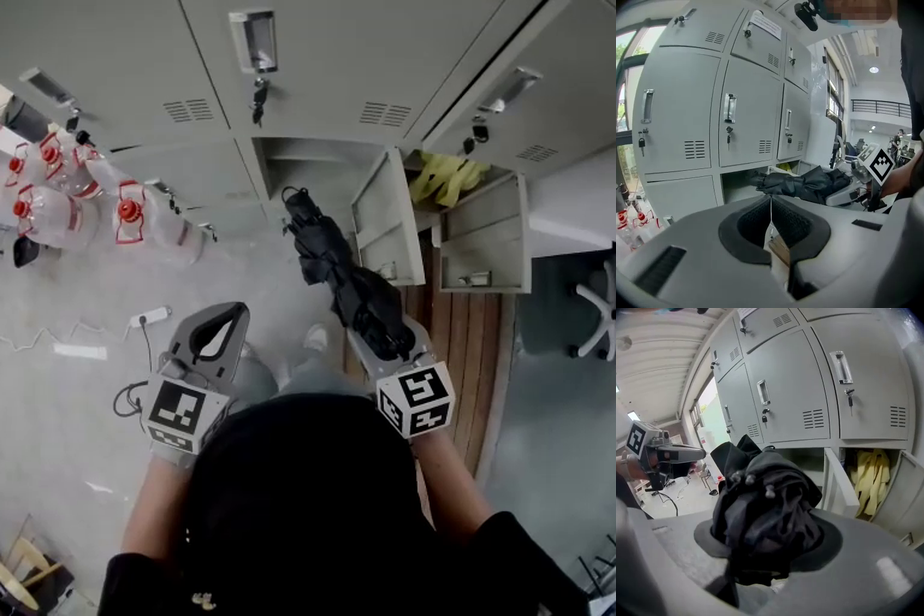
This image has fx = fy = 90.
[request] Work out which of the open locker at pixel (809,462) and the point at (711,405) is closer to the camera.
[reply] the open locker at pixel (809,462)
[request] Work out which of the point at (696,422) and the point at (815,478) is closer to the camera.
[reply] the point at (815,478)
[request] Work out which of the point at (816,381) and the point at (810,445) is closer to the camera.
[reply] the point at (816,381)
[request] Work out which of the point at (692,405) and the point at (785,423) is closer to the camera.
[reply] the point at (785,423)
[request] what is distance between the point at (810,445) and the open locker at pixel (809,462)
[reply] 37.8 cm
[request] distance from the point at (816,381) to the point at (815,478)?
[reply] 45.6 cm
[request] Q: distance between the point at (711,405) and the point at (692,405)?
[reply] 159.9 cm
